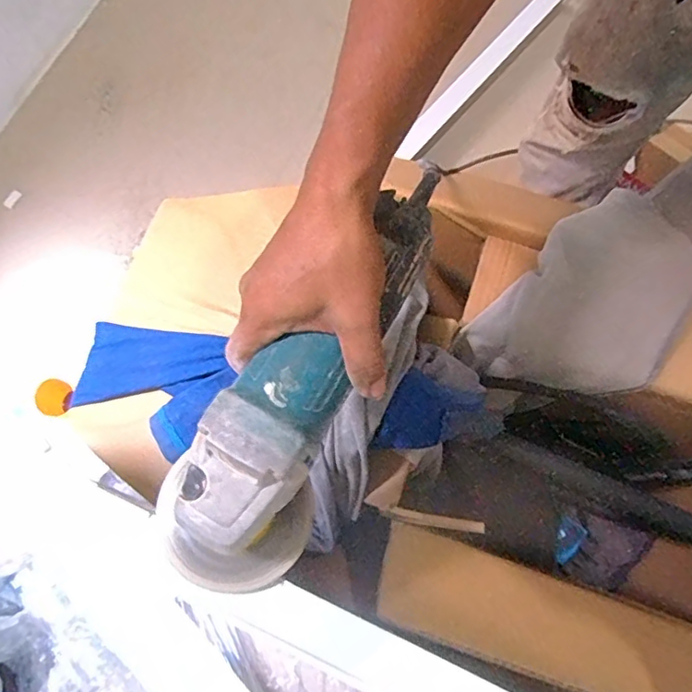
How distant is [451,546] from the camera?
1.755ft

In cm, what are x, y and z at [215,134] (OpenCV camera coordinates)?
(-25.5, -41.4, 109.8)

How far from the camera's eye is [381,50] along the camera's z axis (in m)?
0.30

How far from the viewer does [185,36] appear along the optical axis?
1198mm

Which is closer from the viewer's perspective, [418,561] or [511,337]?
[418,561]

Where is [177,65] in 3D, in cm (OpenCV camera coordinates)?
(-34.6, -57.5, 115.3)

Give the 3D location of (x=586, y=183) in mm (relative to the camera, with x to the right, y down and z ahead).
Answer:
(333, -225, 777)

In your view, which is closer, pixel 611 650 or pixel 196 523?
pixel 196 523

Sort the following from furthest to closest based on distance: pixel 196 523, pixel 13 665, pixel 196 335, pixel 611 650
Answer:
pixel 13 665 → pixel 196 335 → pixel 611 650 → pixel 196 523

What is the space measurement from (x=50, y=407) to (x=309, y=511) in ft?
2.23

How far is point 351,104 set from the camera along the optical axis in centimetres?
30.0

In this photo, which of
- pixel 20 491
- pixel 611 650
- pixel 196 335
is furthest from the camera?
pixel 20 491

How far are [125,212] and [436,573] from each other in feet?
2.77

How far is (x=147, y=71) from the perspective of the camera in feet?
3.71

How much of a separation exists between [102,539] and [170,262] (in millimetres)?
515

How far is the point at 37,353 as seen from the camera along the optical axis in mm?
992

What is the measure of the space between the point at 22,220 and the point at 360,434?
34.32 inches

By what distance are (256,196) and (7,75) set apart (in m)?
0.76

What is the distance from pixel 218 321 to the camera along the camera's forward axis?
0.57 m

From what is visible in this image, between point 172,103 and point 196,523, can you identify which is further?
point 172,103

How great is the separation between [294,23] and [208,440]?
1.48 meters

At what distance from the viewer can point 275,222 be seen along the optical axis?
602 mm

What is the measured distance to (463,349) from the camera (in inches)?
25.01
